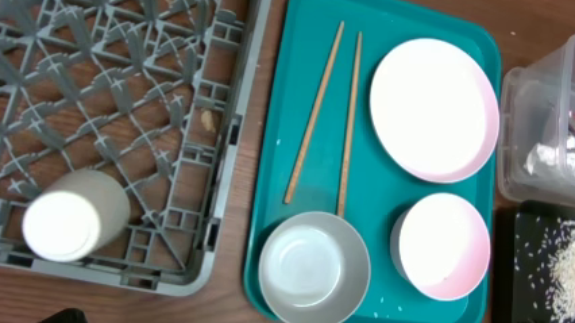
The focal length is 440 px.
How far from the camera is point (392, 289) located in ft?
1.68

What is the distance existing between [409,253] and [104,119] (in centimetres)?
36.4

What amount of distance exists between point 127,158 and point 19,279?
0.15 meters

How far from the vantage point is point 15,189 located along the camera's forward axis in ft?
1.41

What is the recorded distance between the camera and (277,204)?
496 mm

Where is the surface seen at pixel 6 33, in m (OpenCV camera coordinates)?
(-0.278, -0.127, 0.446)

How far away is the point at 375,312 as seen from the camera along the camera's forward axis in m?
0.50

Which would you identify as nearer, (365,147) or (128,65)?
(128,65)

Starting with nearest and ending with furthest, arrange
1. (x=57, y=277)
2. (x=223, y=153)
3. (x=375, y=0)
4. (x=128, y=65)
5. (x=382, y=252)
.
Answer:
(x=223, y=153) → (x=57, y=277) → (x=128, y=65) → (x=382, y=252) → (x=375, y=0)

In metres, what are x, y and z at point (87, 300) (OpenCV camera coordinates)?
(-0.199, 0.138, 0.436)

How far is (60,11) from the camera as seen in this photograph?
0.46 meters

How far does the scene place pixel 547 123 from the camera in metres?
0.52

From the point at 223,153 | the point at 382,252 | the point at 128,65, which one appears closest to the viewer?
the point at 223,153

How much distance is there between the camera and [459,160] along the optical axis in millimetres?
559

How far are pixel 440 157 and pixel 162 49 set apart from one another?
35.6cm

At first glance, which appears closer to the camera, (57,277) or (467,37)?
(57,277)

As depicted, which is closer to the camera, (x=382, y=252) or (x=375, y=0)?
(x=382, y=252)

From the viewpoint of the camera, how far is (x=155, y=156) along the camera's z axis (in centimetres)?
45.9

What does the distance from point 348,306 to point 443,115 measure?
276 millimetres

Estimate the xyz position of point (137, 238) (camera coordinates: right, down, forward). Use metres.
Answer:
(-0.152, 0.078, 0.446)

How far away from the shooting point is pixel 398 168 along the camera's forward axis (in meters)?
0.54

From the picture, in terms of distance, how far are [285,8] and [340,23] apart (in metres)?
0.07

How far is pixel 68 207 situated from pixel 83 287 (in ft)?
0.44
